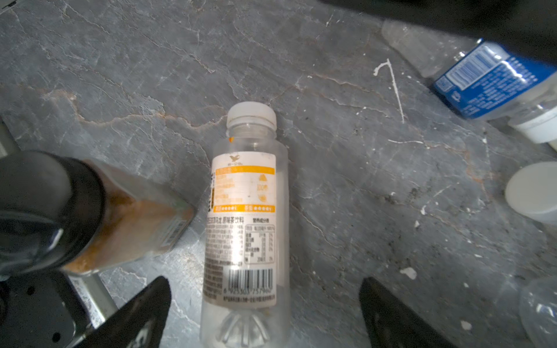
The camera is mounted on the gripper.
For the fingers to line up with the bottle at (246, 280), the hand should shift 9 millimeters to the left.
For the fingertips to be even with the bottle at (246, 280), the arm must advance 10 millimeters.
